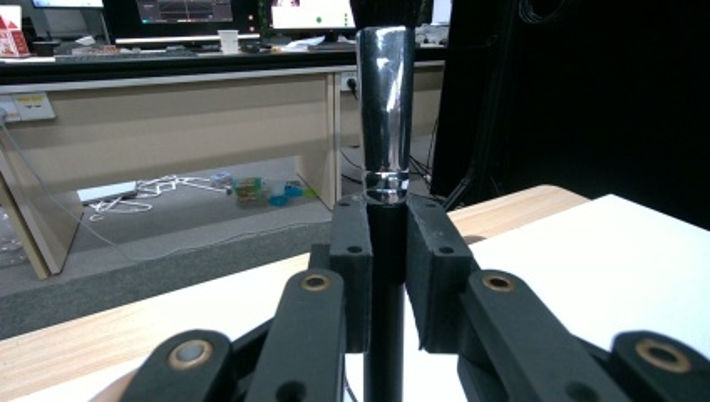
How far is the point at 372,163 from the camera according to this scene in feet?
0.324

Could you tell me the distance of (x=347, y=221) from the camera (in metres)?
0.091

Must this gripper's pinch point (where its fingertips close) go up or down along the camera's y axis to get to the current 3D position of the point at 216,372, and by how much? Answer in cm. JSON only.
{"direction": "down", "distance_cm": 1.8}

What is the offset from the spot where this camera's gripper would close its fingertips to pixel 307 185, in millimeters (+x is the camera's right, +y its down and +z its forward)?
(-277, -98, 1917)

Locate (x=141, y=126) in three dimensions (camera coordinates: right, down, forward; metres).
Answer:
(-0.769, -0.269, 1.299)

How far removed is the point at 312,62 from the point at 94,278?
46.07 inches

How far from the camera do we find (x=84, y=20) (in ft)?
8.305

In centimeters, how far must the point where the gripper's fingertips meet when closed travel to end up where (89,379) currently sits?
29.1

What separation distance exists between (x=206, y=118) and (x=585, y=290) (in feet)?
4.442

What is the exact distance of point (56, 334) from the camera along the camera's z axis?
0.330 meters

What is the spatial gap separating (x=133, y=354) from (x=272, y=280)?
5.52 inches

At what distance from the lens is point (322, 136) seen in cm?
160.7

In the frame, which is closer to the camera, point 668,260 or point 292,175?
point 668,260

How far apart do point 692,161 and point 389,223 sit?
101.0cm

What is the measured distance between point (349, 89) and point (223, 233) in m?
0.867

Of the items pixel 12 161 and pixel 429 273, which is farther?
pixel 12 161

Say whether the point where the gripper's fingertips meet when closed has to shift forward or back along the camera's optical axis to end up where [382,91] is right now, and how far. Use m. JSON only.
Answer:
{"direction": "back", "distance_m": 0.021}

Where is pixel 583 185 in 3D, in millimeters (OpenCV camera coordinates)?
(664, -47, 1052)

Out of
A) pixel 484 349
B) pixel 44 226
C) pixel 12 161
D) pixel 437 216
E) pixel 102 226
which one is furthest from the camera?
pixel 102 226

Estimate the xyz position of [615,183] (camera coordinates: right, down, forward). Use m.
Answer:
(0.694, -0.048, 0.963)

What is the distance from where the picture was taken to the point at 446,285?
7.8cm

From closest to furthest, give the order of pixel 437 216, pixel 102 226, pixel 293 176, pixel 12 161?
pixel 437 216 < pixel 12 161 < pixel 102 226 < pixel 293 176

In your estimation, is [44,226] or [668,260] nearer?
[668,260]

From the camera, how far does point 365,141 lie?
9.8 cm

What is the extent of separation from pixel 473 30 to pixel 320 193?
1.051 m

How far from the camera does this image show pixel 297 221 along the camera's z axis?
1.774m

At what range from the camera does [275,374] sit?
0.050 m
